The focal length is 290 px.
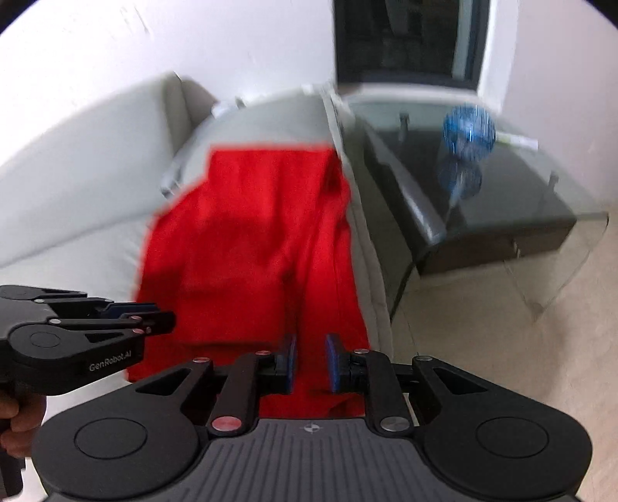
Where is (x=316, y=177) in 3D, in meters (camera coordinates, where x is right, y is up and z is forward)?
(0.003, 0.086, 0.261)

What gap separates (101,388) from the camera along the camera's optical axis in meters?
0.269

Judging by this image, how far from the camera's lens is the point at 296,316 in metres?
0.201

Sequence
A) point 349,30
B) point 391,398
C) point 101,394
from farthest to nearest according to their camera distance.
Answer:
point 349,30 > point 101,394 > point 391,398

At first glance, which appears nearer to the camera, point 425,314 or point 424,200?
point 424,200

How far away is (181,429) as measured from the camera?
0.162 ft

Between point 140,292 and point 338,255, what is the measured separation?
189mm

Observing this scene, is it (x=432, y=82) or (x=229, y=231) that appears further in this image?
(x=432, y=82)

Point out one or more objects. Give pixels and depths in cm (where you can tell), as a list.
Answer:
- glass table (502, 200)
- blue ball (469, 127): 37.1 cm

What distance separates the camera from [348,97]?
638 mm

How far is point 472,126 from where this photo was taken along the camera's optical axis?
1.213ft

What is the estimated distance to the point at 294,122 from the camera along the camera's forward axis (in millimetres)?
380

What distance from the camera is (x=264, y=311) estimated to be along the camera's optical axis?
0.196 meters

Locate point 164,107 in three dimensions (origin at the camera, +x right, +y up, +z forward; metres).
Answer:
(-0.273, 0.296, 0.414)

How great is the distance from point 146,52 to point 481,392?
70.9 centimetres

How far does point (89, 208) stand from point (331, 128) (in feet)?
1.666

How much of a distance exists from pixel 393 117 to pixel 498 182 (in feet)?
0.937

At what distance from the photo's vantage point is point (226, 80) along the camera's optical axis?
49.7 cm
